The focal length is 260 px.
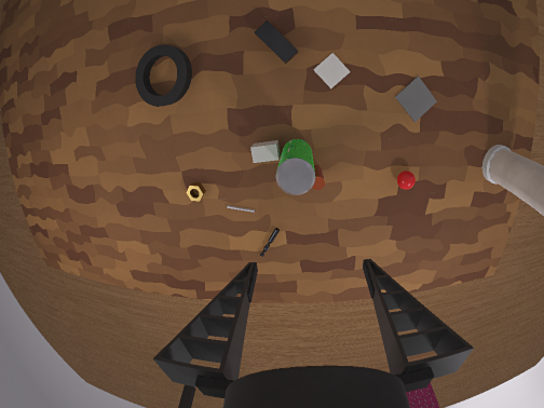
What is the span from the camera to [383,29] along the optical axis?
0.34 metres

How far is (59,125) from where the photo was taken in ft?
1.60

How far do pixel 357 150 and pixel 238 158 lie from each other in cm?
22.2

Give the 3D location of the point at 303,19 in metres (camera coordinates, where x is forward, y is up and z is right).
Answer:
(0.351, 0.307, 0.042)

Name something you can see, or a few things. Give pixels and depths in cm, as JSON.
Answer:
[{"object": "ball", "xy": [406, 179], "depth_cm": 42.1}, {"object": "tile", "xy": [331, 70], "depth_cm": 38.3}, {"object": "cylinder", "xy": [318, 178], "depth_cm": 40.7}, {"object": "block", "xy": [266, 151], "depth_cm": 43.0}, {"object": "can", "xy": [296, 167], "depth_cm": 33.0}]

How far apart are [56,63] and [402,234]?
0.93 m

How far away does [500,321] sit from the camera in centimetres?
158.3

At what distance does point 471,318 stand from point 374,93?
2203mm

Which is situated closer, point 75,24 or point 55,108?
point 75,24

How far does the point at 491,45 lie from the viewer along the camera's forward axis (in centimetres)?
30.4

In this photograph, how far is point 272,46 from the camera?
0.36 meters

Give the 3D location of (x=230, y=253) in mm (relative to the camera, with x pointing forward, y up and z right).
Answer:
(572, -111, -95)

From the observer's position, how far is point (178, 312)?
66.38 inches

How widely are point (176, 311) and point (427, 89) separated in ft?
6.29

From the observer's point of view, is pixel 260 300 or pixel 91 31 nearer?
pixel 91 31

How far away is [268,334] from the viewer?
5.508ft

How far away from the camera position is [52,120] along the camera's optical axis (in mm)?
484
